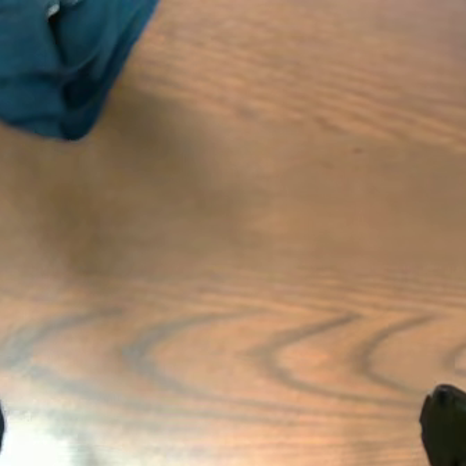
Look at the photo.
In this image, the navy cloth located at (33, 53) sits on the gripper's left.
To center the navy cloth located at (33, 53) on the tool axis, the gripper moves 0.12 m left and 0.06 m up.
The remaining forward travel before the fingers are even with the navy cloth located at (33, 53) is 0.25 m.
